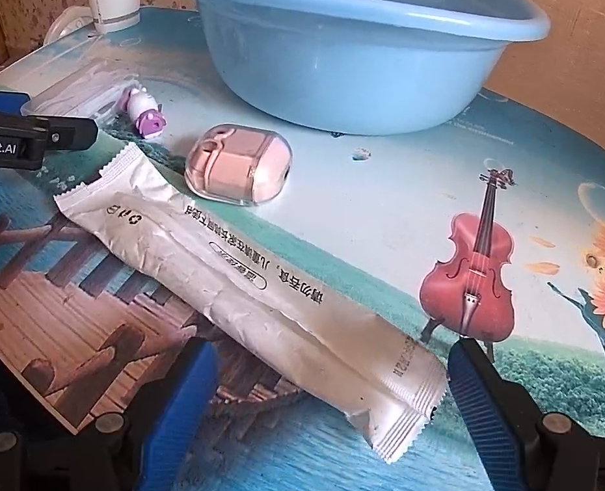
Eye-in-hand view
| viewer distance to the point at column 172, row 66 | 29.1 cm. |
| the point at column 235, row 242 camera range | 15.6 cm. |
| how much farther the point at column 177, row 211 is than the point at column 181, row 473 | 5.1 cm. |
